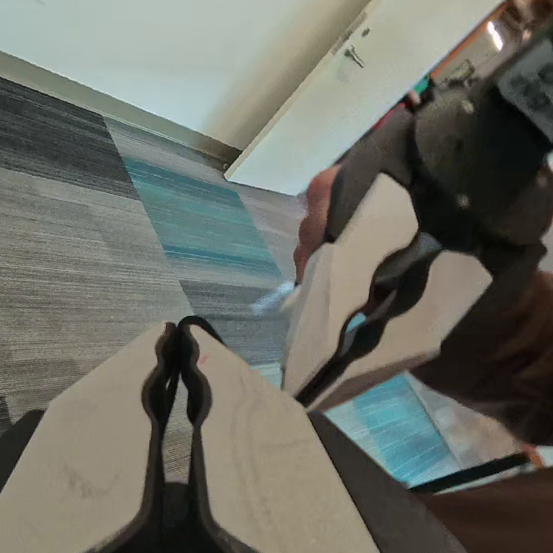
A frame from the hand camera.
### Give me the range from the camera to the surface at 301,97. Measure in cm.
276.7 centimetres

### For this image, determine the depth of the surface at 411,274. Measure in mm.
206 millimetres

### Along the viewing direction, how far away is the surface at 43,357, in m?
1.215 metres

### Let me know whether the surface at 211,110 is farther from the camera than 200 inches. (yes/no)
no

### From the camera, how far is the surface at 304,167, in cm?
348.2 centimetres

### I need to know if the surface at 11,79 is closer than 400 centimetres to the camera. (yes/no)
yes

